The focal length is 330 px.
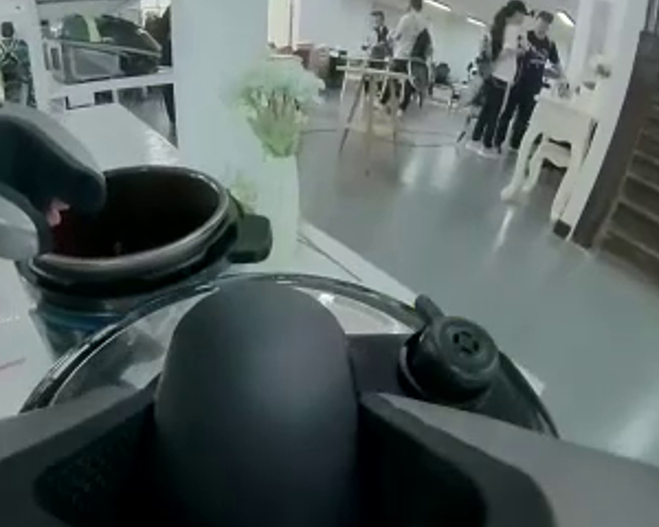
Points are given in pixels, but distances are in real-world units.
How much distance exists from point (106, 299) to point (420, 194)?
244.6 cm

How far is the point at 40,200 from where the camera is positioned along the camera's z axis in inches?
5.98

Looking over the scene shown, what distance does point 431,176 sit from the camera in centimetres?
275.4

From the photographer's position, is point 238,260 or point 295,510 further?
point 238,260

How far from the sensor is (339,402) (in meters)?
0.105

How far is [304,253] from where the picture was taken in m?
0.642

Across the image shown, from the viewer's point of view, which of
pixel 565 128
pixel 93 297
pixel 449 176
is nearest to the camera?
pixel 93 297

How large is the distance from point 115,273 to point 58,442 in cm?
19.9

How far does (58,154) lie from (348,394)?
0.188m

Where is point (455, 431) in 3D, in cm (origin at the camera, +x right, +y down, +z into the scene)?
(3.4, 4.4, 8.3)

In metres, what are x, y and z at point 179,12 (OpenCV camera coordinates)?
(-0.432, -0.773, 0.780)

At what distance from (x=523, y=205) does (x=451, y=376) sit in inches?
109.13

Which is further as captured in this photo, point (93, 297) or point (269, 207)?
point (269, 207)

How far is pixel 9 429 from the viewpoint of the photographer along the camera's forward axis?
53 mm

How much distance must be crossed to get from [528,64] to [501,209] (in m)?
1.722

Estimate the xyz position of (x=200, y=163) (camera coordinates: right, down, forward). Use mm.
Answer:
(-422, -334, 1018)

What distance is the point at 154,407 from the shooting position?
0.093 meters

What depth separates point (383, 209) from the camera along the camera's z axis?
7.224ft

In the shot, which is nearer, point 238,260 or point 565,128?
point 238,260

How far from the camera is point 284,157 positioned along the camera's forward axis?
1.583ft

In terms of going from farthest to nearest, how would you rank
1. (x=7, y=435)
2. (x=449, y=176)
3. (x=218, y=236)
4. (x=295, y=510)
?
(x=449, y=176)
(x=218, y=236)
(x=295, y=510)
(x=7, y=435)

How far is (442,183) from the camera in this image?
266.1 cm

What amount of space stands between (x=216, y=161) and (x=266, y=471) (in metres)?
1.102
